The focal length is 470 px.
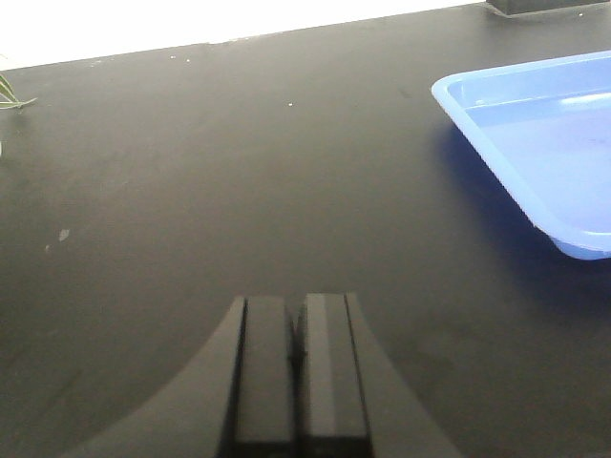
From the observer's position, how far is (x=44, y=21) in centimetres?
75.0

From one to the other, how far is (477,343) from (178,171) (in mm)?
290

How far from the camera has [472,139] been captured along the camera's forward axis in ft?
1.108

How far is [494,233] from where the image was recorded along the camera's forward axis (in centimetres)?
30.3

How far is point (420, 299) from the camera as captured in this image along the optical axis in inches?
10.55

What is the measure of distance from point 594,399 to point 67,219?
36.8 centimetres

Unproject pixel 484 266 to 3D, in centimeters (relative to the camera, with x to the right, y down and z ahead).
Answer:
(11.4, 3.5, 28.2)

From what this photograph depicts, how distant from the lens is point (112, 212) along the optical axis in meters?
0.384

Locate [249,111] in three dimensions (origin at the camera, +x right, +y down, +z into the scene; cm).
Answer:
(-4.8, -10.6, 51.3)

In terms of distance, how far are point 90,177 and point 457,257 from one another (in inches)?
12.92

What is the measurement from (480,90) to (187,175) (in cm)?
27.9

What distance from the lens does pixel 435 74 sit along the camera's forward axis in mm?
524

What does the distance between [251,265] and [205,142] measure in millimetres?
194

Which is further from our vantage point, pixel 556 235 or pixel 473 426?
pixel 556 235

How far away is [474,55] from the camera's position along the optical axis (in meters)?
0.557

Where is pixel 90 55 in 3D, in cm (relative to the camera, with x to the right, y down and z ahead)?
(-33.5, -25.2, 78.1)

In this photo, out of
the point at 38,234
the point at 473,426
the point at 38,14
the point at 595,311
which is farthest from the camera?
the point at 38,14

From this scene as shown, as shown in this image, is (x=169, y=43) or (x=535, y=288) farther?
(x=169, y=43)

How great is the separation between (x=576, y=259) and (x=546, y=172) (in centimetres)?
9.3

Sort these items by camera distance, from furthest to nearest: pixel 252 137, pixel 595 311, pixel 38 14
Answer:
pixel 38 14, pixel 252 137, pixel 595 311

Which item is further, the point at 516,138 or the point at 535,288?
the point at 516,138

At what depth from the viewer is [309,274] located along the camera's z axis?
296 mm

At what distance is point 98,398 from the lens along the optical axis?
243 mm
